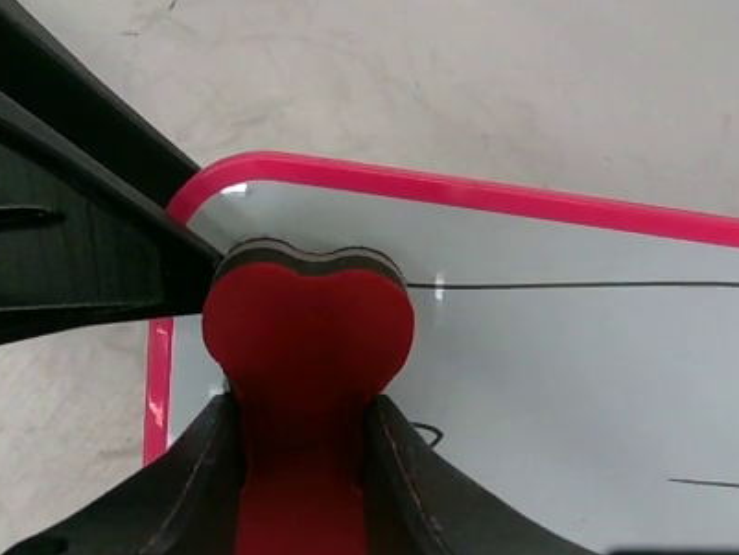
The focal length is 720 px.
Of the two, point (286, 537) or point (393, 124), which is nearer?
point (286, 537)

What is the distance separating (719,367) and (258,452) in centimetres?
11.1

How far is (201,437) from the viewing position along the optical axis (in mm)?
112

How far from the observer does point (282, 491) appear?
0.142 m

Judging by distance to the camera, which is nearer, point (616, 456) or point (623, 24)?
point (616, 456)

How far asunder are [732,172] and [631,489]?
0.257 metres

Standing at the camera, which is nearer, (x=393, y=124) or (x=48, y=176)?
(x=48, y=176)

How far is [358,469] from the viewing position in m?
0.142

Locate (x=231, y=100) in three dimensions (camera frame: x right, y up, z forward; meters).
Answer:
(-0.071, 0.090, 0.368)

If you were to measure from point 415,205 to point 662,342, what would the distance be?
0.067 metres

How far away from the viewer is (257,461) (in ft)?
0.456

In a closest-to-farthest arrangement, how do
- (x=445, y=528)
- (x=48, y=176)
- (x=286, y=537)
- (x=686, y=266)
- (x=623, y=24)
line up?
1. (x=445, y=528)
2. (x=48, y=176)
3. (x=286, y=537)
4. (x=686, y=266)
5. (x=623, y=24)

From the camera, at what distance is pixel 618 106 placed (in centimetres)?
39.1

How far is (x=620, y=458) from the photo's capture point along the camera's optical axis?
0.183m

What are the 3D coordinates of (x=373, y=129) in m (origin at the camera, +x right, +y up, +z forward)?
(0.001, 0.074, 0.371)

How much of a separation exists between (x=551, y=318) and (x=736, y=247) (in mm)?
42

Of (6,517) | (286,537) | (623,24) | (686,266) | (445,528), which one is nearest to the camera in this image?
(445,528)

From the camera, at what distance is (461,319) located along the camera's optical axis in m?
0.169

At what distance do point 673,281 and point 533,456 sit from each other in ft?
0.175

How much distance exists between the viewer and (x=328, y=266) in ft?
0.434

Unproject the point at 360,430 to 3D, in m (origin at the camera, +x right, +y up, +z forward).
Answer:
(-0.002, -0.030, 0.139)

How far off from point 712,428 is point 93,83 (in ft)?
0.549

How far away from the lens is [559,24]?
15.82 inches
